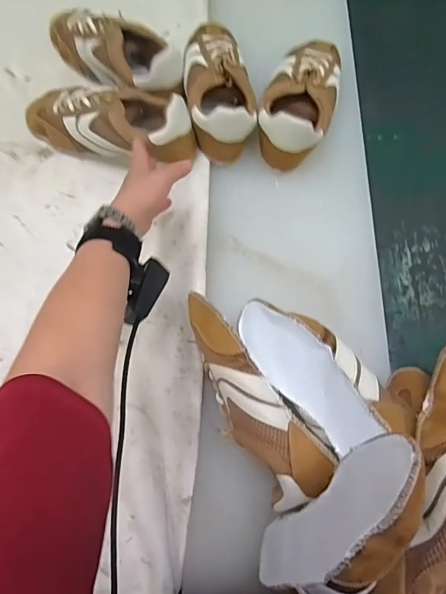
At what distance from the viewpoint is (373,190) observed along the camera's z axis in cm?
64.1

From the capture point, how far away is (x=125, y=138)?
518 mm

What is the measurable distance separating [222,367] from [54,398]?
0.194 m

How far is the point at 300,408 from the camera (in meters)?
0.438

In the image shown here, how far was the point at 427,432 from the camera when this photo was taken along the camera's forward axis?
34.5 centimetres

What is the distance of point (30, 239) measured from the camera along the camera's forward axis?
54.8 cm

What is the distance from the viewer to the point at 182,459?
17.97 inches

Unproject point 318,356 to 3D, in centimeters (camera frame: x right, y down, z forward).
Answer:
(9.8, 6.2, 42.7)

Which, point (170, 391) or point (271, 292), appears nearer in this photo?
point (170, 391)

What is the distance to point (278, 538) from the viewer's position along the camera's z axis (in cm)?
41.2

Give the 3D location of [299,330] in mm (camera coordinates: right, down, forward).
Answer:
(82, 36, 443)

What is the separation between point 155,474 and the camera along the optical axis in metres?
0.450

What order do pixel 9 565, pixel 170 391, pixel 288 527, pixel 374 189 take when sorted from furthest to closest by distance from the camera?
1. pixel 374 189
2. pixel 170 391
3. pixel 288 527
4. pixel 9 565

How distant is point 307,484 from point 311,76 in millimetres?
503

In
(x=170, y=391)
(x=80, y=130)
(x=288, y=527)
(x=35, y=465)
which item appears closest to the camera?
(x=35, y=465)

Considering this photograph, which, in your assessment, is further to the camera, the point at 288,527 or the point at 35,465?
the point at 288,527

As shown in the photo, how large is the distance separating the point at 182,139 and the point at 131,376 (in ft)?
1.021

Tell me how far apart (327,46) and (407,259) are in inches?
13.25

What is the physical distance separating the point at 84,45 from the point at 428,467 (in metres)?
0.659

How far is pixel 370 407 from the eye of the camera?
1.247 ft

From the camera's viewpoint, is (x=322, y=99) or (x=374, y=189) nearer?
(x=322, y=99)

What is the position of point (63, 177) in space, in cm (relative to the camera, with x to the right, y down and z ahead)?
(-22.2, -16.7, 57.2)

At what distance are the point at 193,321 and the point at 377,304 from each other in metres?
0.241
